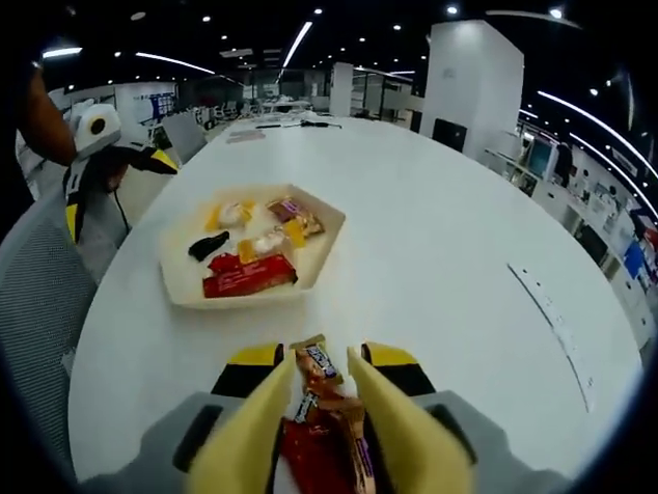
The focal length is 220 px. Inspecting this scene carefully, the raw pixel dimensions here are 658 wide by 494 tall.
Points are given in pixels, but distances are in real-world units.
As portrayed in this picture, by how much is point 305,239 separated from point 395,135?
1.00m

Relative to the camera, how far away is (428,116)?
8.320 ft

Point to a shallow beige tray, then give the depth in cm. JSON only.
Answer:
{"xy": [176, 280], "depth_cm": 17.5}

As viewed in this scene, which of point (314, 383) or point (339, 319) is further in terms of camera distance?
point (339, 319)

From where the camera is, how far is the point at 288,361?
87mm

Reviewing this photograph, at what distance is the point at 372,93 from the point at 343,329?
675.9cm

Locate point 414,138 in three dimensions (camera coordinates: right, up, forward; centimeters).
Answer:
(46.0, 58.2, 100.6)

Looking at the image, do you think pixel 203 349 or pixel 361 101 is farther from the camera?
pixel 361 101

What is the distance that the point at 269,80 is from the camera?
4843 millimetres

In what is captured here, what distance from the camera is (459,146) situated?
2105 millimetres

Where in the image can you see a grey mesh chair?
(38,299)

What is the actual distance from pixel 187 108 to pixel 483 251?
725.5 cm

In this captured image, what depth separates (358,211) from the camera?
323 mm

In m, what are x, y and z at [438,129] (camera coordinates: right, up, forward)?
(1.333, 1.433, 2.139)

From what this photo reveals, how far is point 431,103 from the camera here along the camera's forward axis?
7.857 ft

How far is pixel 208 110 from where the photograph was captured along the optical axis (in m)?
4.66

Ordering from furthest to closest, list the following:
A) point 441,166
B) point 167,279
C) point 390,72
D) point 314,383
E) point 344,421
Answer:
point 390,72 → point 441,166 → point 167,279 → point 314,383 → point 344,421

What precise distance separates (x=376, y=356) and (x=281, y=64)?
711.0cm

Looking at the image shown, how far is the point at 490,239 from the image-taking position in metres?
0.30

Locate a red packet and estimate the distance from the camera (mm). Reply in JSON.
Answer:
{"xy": [247, 273], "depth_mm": 185}
